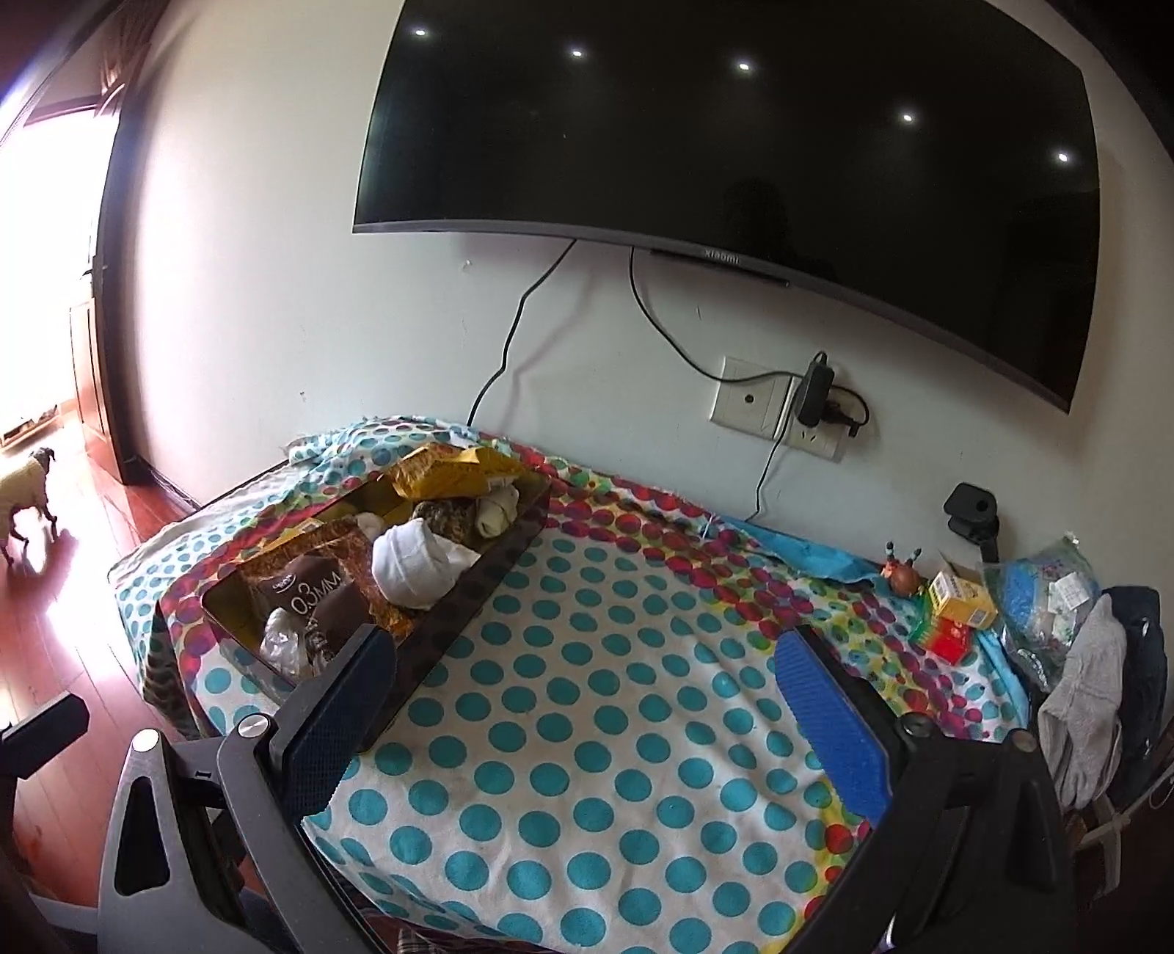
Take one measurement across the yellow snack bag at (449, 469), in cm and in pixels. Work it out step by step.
Real span: about 12.8 cm
Endpoints: (388, 474), (523, 465)
Span in pixels = sqrt((523 - 388)^2 + (474 - 465)^2) = 135 px
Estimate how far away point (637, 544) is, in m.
0.49
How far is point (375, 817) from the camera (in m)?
0.19
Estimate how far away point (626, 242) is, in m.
0.40
